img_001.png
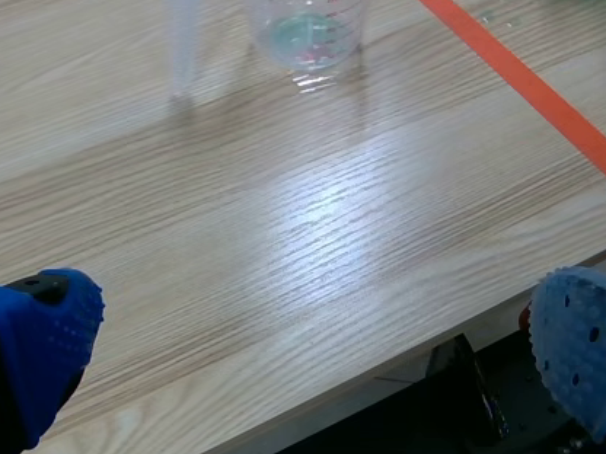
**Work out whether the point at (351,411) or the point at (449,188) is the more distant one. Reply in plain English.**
My answer is the point at (351,411).

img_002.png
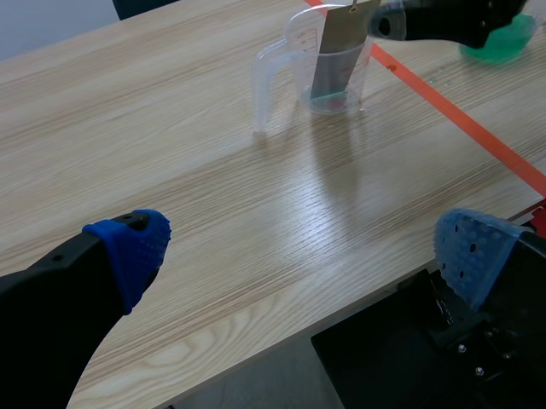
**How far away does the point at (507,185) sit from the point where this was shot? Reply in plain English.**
30.7 centimeters from the camera.

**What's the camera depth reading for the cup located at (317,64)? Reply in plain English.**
Roughly 31.5 centimeters.

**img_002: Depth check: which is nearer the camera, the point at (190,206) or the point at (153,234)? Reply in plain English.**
The point at (153,234), it seems.

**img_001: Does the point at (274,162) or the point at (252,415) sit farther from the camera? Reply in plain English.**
I'd go with the point at (274,162).

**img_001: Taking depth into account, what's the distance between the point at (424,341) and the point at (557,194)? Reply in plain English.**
It's about 11.8 centimeters.

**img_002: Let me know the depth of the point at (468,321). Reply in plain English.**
The camera is 43.9 centimeters from the point at (468,321).

